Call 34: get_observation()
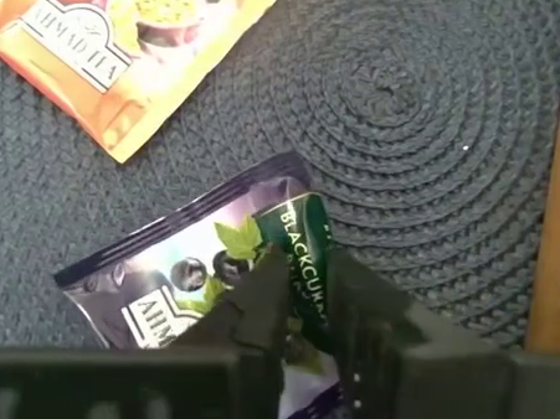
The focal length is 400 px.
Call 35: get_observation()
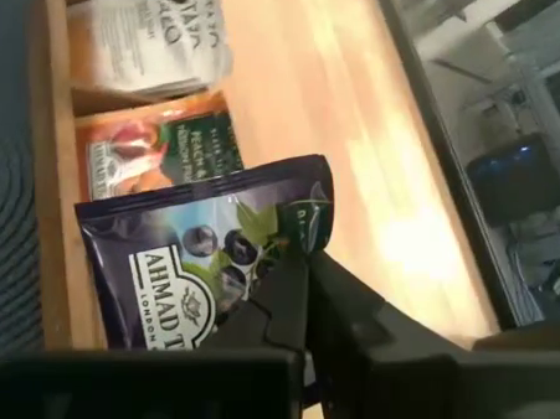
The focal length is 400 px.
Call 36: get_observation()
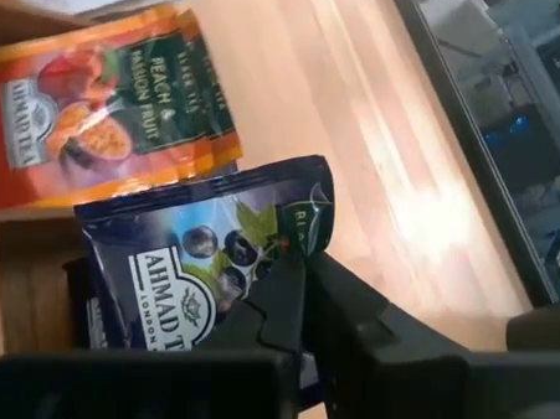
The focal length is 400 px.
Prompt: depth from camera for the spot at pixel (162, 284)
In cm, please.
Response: 10.1 cm

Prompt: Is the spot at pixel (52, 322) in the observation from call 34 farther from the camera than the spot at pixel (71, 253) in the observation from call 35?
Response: no

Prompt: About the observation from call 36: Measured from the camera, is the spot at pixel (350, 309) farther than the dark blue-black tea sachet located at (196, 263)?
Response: no

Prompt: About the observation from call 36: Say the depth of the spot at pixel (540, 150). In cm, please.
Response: 256.0 cm

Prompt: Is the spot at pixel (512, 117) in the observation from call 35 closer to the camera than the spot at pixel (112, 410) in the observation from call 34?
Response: no

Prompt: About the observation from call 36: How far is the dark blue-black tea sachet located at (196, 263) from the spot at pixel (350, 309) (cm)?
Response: 4.6 cm

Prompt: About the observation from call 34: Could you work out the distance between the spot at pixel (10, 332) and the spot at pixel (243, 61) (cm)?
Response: 9.5 cm

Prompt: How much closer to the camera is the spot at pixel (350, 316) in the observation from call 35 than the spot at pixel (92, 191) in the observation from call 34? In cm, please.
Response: 3.7 cm

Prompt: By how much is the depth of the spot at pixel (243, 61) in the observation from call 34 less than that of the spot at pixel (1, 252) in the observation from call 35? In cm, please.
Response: 7.9 cm

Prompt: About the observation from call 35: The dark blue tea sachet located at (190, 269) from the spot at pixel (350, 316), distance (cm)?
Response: 4.9 cm

